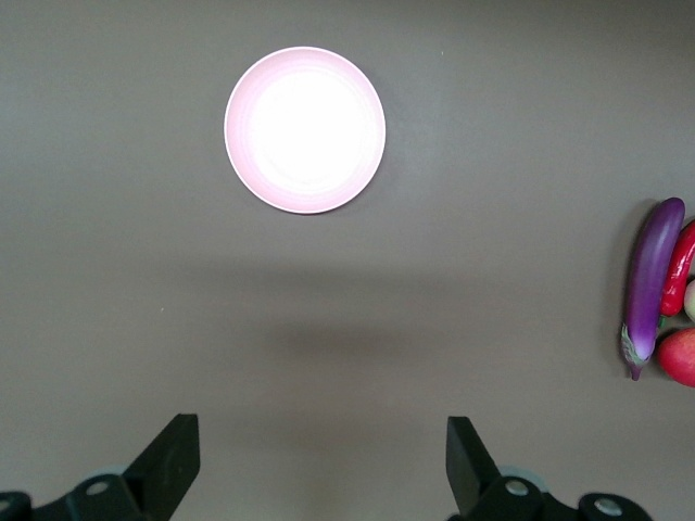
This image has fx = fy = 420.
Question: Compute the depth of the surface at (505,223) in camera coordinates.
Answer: 22.0 inches.

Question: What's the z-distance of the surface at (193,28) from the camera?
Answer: 20.3 inches.

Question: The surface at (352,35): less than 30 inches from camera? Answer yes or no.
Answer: Yes.

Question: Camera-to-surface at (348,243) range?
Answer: 22.1 inches.

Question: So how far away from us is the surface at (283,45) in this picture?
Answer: 20.5 inches.

